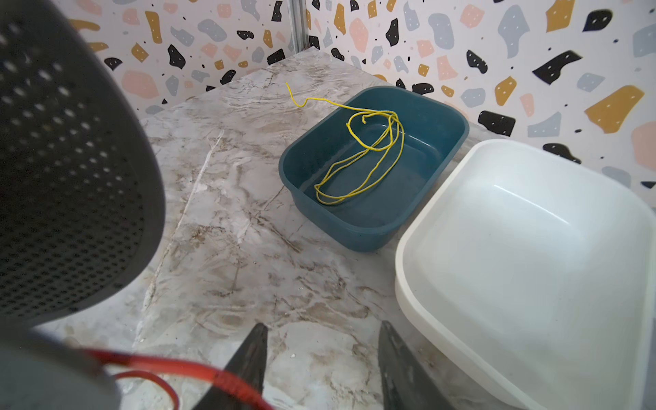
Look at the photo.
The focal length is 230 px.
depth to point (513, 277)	24.7 centimeters.
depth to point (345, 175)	34.1 centimeters.
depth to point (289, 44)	65.1 centimeters.
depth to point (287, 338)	22.6 centimeters.
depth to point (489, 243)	27.0 centimeters.
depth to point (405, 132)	37.8 centimeters.
